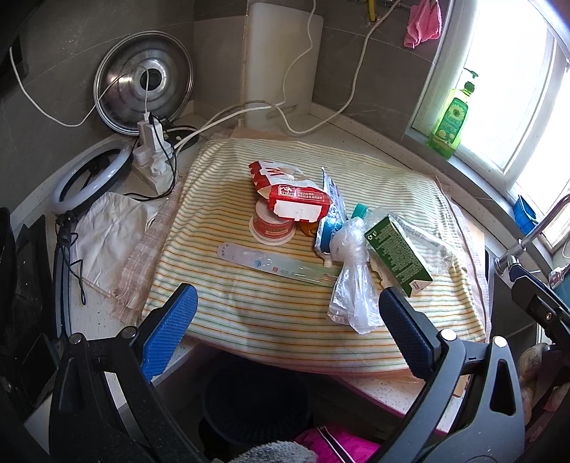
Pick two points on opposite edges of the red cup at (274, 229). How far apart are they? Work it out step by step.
Actual size: about 6.7 cm
Edges: (253, 214), (289, 240)
Apparent size = sqrt((289 - 253)^2 + (240 - 214)^2) = 44 px
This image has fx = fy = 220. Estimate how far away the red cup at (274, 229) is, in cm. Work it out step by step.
Depth = focal length * actual size / apparent size = 220 * 6.7 / 44 = 33.5 cm
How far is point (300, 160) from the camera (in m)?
0.473
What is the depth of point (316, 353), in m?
0.225
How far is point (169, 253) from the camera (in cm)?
27.7
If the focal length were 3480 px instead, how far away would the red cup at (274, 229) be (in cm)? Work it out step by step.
Depth = focal length * actual size / apparent size = 3480 * 6.7 / 44 = 529.9 cm
